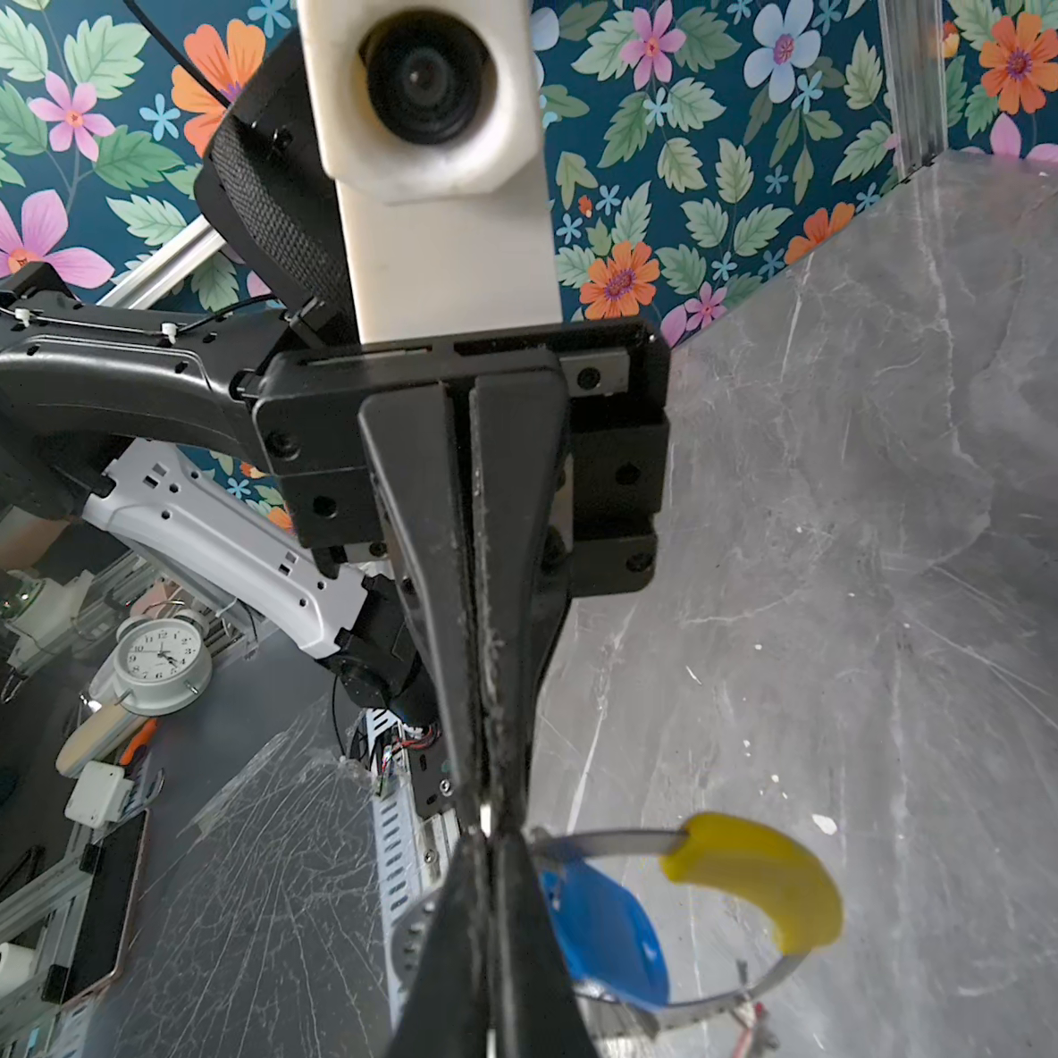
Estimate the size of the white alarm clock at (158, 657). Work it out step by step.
Real size ≈ 11.8 cm
Opposite edges: (151, 619), (169, 712)
Size in the image = √((169 - 151)² + (712 - 619)²) = 95 px
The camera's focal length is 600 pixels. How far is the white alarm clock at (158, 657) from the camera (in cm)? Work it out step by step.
Distance from the camera = focal length · real size / size in the image = 600 · 11.8 / 95 = 74.5 cm
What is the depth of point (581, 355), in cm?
15.3
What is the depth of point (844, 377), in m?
0.56
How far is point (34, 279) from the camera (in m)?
0.34
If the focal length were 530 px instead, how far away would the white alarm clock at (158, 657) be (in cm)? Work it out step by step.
Distance from the camera = focal length · real size / size in the image = 530 · 11.8 / 95 = 65.8 cm
